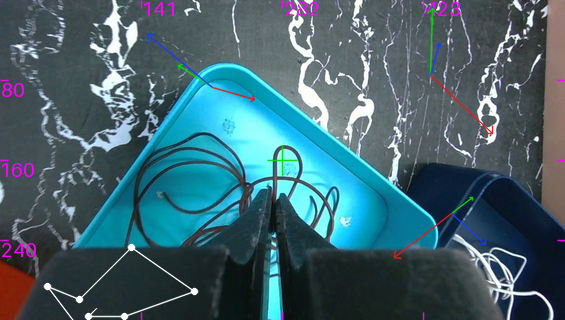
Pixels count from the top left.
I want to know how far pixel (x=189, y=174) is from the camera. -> Around 199 mm
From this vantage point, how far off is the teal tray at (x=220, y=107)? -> Around 199 mm
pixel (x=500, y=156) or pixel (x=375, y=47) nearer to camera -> Pixel (x=375, y=47)
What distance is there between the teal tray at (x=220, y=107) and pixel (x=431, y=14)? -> Around 190 mm
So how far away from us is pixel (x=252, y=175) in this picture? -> Around 209 mm
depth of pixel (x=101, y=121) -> Around 185 mm
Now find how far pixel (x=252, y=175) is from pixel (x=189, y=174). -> Around 44 mm
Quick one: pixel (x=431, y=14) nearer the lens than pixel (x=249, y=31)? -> No
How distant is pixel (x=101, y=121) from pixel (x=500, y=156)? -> Around 335 mm
